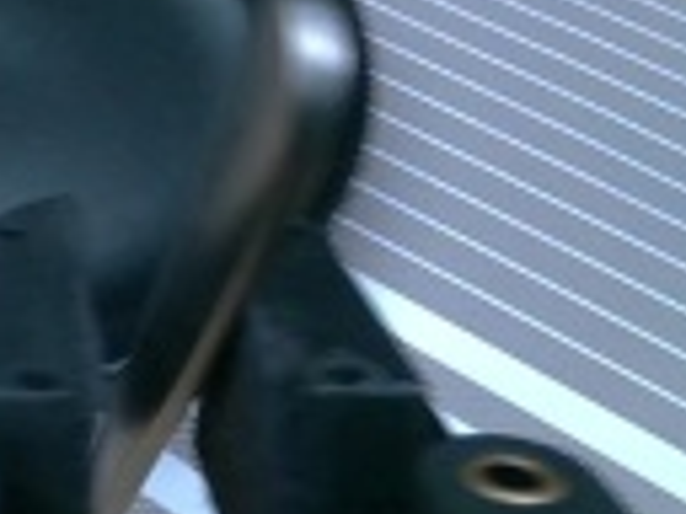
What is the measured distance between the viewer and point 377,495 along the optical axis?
0.079m

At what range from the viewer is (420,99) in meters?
0.329

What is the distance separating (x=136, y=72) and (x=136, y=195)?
41 mm

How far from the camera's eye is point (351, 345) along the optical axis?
83 millimetres

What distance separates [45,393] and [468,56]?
281 millimetres

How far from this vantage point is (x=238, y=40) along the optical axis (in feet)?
1.022

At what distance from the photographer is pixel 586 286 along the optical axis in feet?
0.998

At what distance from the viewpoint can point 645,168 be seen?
0.331m

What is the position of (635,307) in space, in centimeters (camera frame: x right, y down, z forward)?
(6.6, 1.2, 30.4)

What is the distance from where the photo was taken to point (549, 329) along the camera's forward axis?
0.295 metres

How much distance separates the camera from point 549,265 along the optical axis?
1.004 feet

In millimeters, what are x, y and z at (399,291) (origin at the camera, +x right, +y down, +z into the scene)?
(12, 8, 291)

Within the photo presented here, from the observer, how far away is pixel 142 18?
31.1 cm

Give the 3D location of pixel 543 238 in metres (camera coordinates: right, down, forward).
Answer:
(0.047, -0.005, 0.310)
